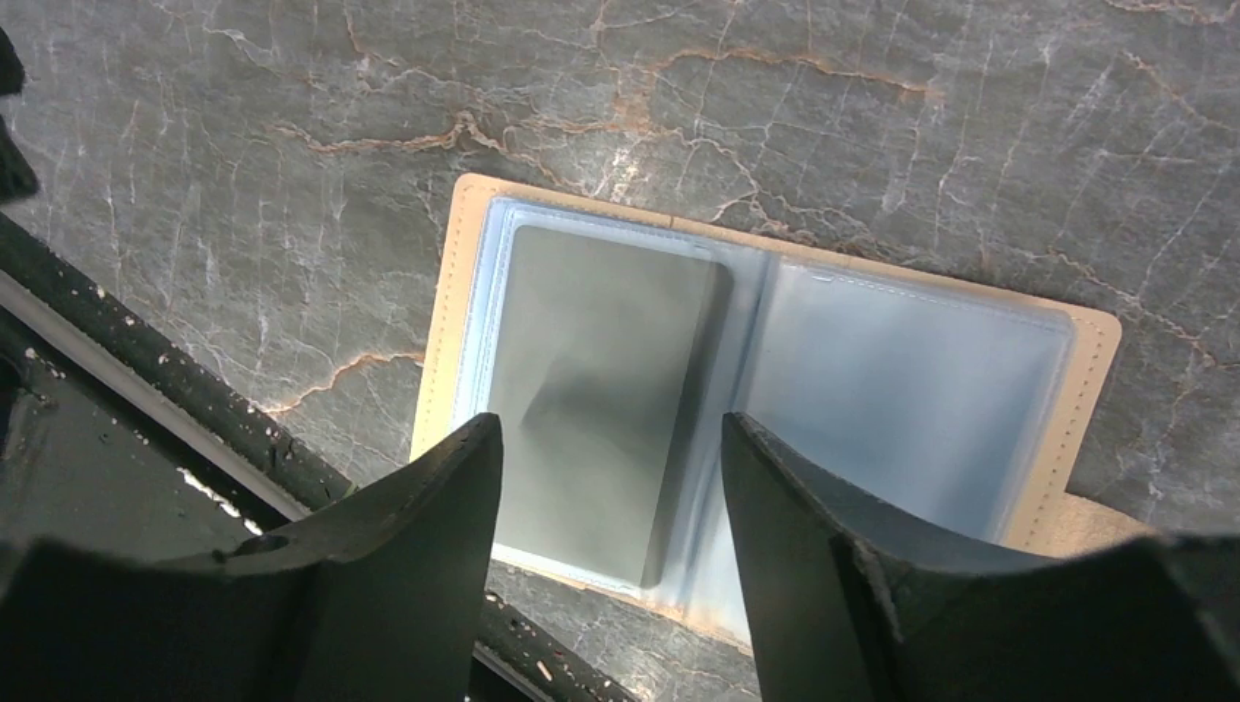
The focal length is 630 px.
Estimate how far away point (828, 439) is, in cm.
14.9
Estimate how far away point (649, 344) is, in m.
0.158
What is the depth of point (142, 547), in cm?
21.7
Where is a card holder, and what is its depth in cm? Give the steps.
Location: (630, 322)
Edges: (425, 368), (1056, 507)
Span in the image = sqrt((1056 - 425)**2 + (507 - 368)**2) = 646 px
Real span ~ 16.4 cm
Distance from the camera = focal length * real span / span in the image = 630 * 16.4 / 646 = 16.0 cm
